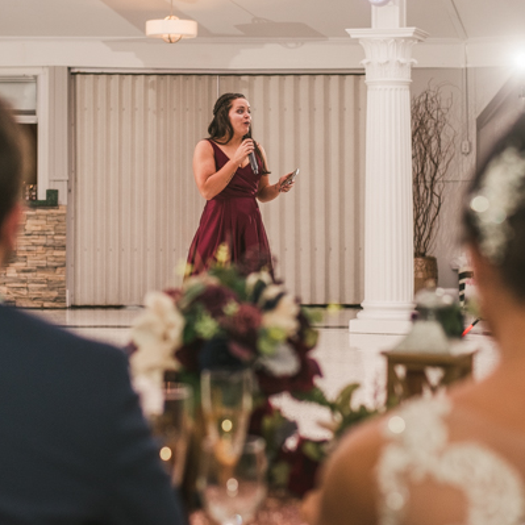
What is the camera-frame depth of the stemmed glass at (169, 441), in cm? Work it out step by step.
Edges: (189, 388), (173, 487)
Physical size across the view ≈ 15.5 cm
Size in the image = √((189 - 173)² + (487 - 388)²) = 100 px
Focal length ≈ 1000 px
Distance from the camera = focal length · physical size / size in the image = 1000 · 15.5 / 100 = 155.0 cm
